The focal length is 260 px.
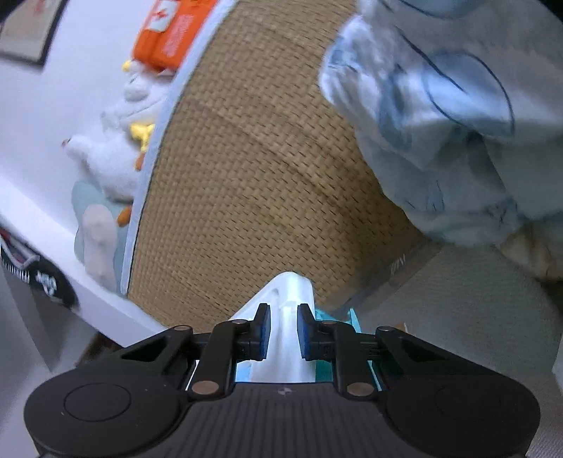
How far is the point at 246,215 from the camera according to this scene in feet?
1.39

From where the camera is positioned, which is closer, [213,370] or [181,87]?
[213,370]

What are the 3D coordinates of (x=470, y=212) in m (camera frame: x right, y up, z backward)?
(0.160, 0.032, -0.179)

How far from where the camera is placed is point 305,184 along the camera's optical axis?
0.38 meters

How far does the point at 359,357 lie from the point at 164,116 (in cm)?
42.9

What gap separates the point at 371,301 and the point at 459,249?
0.16m

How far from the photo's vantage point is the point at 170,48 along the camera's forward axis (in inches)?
12.47

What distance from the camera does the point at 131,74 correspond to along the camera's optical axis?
1.249 ft

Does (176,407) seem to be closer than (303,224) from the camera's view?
Yes

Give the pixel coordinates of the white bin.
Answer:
(287, 338)

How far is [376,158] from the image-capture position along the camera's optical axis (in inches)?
8.79

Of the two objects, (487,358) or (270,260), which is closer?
(487,358)

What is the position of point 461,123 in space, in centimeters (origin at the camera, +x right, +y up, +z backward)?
(5.6, 4.0, -6.1)

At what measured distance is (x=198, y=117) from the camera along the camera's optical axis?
0.35m

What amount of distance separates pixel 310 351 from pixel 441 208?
0.19 metres

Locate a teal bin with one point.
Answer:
[353,319]

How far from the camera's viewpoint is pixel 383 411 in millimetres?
47

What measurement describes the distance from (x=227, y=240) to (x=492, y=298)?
40.4cm

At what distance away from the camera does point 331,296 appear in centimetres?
45.6
